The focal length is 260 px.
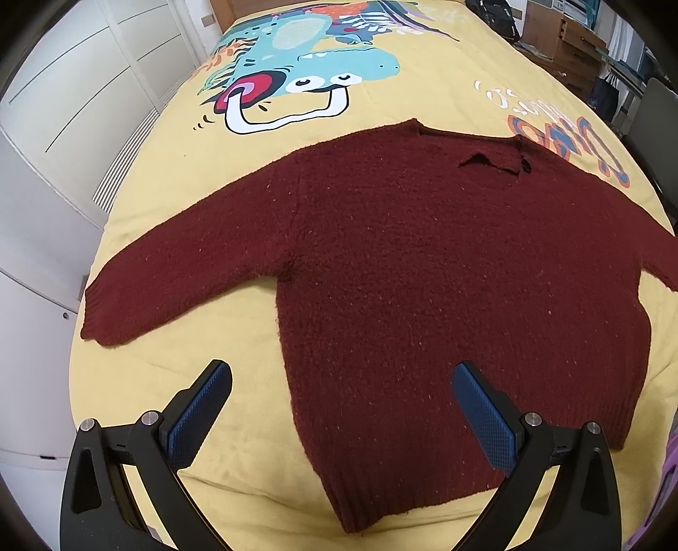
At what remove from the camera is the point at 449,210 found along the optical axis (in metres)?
0.26

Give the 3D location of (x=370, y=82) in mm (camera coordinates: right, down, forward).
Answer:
(63, -428, 426)

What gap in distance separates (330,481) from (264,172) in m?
0.36

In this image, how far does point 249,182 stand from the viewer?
1.022 feet

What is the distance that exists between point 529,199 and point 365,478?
0.35m

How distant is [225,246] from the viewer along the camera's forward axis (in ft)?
0.91

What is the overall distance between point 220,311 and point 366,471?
21.1 cm

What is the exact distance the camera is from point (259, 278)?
260 millimetres

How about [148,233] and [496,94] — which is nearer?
[148,233]

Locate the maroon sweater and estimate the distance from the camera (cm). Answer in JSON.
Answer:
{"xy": [423, 263], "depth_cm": 23.9}

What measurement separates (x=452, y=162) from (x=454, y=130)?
12.6cm

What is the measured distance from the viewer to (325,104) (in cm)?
40.7

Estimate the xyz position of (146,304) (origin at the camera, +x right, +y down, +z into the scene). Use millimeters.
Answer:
(-253, 25, 271)

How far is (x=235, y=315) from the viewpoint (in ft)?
0.82

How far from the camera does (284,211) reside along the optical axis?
28.1 cm

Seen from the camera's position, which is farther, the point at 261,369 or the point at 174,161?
the point at 174,161

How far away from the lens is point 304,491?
0.18m

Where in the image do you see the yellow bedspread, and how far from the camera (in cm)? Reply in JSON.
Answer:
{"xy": [169, 203], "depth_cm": 38.0}
